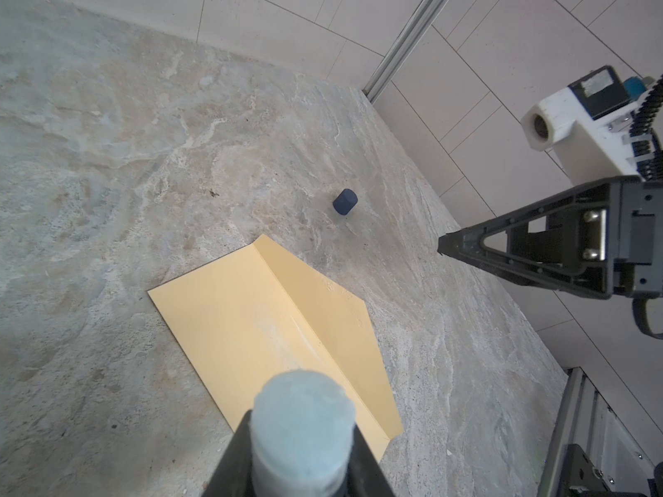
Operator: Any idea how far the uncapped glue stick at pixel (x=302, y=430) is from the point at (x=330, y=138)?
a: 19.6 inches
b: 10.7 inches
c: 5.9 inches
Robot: a: 19.6 inches
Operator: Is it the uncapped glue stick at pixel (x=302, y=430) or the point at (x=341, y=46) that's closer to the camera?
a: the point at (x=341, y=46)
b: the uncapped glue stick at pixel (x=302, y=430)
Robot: b: the uncapped glue stick at pixel (x=302, y=430)
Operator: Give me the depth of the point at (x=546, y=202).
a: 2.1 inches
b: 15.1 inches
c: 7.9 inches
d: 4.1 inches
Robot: c: 7.9 inches
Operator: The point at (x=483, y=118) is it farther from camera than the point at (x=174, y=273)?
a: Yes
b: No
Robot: a: Yes
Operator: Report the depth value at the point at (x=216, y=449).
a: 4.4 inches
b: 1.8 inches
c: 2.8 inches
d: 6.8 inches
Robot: d: 6.8 inches
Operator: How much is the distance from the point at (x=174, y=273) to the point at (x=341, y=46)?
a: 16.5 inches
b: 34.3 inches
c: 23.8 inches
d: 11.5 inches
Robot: c: 23.8 inches
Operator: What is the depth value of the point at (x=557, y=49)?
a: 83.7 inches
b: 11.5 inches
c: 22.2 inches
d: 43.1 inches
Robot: c: 22.2 inches
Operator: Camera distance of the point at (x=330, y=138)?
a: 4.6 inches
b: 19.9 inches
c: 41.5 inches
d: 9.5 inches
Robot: b: 19.9 inches
